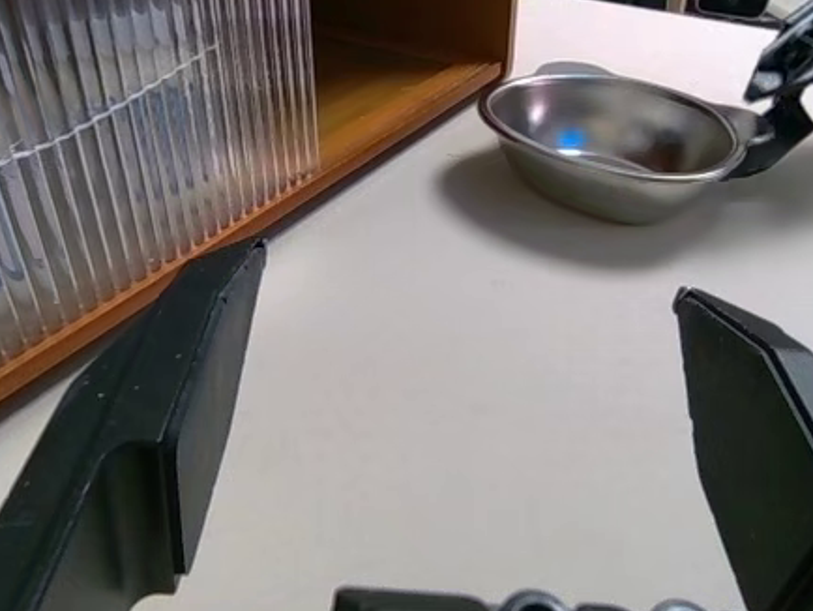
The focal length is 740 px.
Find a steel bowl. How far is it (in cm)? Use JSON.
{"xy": [622, 149], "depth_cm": 42.9}
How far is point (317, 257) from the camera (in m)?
0.342
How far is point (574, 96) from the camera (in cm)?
43.4
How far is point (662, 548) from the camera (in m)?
0.210
